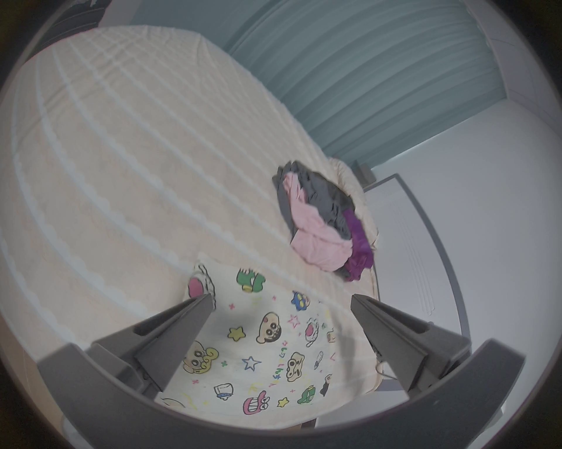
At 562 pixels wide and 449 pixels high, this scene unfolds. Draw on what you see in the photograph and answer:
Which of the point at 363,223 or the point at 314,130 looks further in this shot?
the point at 314,130

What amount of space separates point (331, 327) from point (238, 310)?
0.235 metres

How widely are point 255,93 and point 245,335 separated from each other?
967 millimetres

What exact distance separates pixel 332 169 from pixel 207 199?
3.317ft

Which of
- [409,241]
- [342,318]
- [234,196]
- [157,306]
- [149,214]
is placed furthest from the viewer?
[409,241]

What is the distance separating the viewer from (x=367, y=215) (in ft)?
2.838

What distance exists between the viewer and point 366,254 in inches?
16.91

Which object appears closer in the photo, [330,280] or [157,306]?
[157,306]

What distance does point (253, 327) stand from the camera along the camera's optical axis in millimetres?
181

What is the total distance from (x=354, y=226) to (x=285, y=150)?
39.1cm

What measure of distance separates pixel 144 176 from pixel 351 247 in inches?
20.19

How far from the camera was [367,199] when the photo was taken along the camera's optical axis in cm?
122.3

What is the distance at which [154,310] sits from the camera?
131 mm

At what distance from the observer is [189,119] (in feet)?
0.882

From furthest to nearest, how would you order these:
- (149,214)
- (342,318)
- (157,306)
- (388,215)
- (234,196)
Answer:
(388,215) → (342,318) → (234,196) → (149,214) → (157,306)

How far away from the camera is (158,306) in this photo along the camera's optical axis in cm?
13.7

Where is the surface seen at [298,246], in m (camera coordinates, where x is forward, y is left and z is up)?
(0.366, -0.045, -0.054)

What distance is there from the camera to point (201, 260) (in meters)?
0.187

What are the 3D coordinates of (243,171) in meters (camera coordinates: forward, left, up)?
(0.343, 0.086, 0.127)

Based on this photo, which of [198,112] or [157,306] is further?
[198,112]

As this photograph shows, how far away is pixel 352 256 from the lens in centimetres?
44.0

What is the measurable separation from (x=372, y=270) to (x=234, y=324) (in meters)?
0.924

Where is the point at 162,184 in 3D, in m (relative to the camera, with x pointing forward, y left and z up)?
(0.192, 0.181, 0.062)
